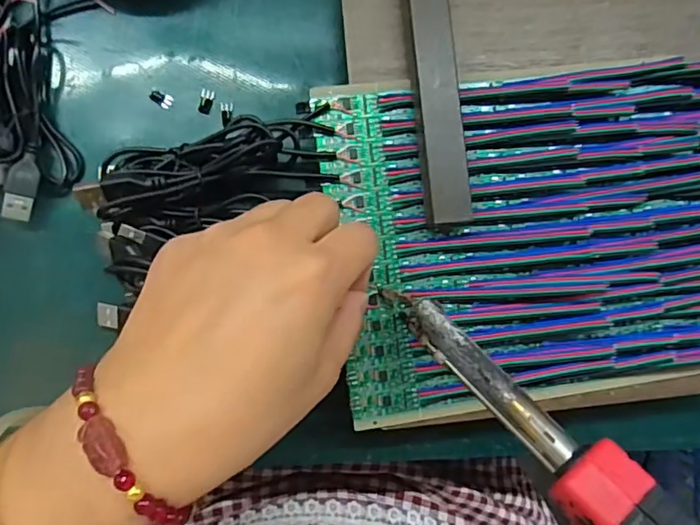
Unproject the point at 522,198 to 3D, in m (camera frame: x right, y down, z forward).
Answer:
(0.087, -0.032, 0.275)

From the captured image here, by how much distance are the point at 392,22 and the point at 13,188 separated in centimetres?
20.2

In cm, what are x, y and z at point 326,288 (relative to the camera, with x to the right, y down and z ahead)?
(-0.8, 0.9, 19.5)

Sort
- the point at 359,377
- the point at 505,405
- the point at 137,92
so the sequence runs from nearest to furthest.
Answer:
the point at 505,405
the point at 359,377
the point at 137,92

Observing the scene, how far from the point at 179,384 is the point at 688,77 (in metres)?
0.284

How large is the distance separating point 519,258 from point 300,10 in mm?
178

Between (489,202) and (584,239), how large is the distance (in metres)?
0.051

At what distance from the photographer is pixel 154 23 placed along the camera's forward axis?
29.5 centimetres

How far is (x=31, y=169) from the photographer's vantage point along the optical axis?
0.276 meters

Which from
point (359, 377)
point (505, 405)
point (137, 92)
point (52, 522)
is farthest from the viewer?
point (137, 92)

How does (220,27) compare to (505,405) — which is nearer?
(505,405)

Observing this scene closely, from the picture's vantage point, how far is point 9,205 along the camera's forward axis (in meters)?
0.273

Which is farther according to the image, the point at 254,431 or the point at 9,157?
the point at 9,157

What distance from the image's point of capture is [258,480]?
357mm

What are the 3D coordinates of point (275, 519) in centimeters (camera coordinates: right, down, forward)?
(-4.4, 15.4, 33.3)

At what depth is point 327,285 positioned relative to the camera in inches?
7.69

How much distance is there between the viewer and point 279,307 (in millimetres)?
186

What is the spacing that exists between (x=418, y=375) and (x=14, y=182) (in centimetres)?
21.6

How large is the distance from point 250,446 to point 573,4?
0.265 metres

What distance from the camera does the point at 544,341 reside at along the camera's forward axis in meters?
0.271

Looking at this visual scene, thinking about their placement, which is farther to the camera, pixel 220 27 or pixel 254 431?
pixel 220 27

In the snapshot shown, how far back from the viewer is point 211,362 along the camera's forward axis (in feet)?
0.585

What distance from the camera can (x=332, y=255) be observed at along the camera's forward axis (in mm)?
198
